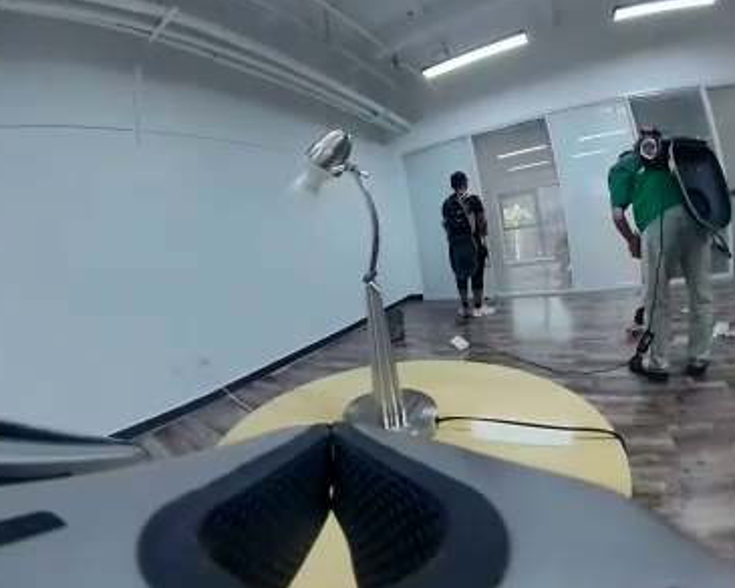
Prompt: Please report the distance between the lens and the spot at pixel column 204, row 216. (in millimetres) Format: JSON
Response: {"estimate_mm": 2190}

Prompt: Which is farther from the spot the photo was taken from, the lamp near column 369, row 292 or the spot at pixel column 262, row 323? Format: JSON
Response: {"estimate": "spot at pixel column 262, row 323"}

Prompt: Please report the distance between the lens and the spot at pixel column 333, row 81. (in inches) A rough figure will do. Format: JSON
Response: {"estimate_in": 107}

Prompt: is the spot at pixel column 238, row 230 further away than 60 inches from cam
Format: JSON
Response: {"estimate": true}

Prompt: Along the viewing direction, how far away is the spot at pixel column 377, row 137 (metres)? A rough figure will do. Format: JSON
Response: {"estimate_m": 4.59}

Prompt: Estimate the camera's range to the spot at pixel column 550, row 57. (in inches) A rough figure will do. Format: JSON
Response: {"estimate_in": 126}

